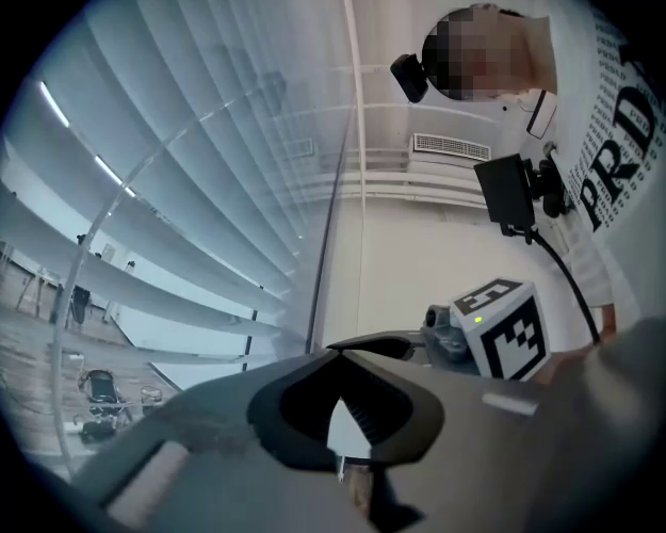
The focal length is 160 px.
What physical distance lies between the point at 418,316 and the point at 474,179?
72.75 inches

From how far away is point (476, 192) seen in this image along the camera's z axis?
1.630 m

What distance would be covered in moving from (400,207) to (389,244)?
63.8 centimetres

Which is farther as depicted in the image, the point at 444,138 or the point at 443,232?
the point at 443,232

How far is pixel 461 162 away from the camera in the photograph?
1.394 metres

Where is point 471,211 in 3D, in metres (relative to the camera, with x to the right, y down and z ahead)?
(2.156, -0.850, 1.969)

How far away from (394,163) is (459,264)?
148.2 cm

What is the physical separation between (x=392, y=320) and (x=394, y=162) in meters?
1.841

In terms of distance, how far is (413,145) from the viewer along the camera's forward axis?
130.5 cm

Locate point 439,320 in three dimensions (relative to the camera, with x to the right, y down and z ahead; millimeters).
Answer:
(93, 48, 123)

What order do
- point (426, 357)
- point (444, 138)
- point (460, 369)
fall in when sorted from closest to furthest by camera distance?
1. point (460, 369)
2. point (426, 357)
3. point (444, 138)

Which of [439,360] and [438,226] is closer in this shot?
[439,360]

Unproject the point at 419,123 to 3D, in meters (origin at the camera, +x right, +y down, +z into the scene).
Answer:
(0.993, -1.651, 1.341)

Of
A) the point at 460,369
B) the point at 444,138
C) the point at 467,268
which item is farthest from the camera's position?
the point at 467,268

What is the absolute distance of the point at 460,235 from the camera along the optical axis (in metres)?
1.814

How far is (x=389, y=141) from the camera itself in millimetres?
1604

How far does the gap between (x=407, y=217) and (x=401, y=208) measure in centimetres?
17.4

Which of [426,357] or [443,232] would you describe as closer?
[426,357]

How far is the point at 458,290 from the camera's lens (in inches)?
60.85

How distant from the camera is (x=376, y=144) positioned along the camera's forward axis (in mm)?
1668

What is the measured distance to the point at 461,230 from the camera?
1.840 metres

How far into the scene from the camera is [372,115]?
1360mm

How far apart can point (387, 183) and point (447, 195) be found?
80.7cm
